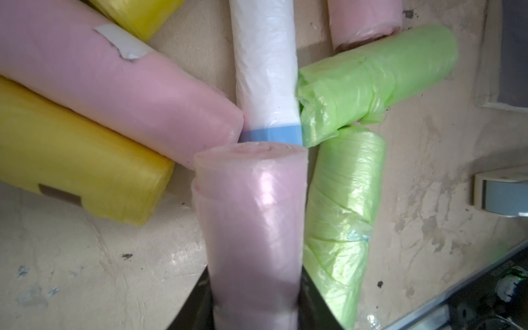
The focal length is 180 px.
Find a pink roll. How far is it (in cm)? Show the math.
Pixel: (99, 72)
Opposite edges: (94, 120), (135, 38)
Span in the image = sqrt((135 - 94)**2 + (120 - 38)**2) = 92 px
Actual span ~ 4.6 cm
Depth = focal length * actual span / span in the image = 180 * 4.6 / 92 = 9.0 cm
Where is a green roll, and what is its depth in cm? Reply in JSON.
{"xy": [349, 86], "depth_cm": 11.8}
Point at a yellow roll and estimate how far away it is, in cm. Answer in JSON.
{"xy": [65, 158], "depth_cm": 9.0}
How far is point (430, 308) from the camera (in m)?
0.226
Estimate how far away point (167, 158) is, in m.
0.116
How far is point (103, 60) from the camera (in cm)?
8.7
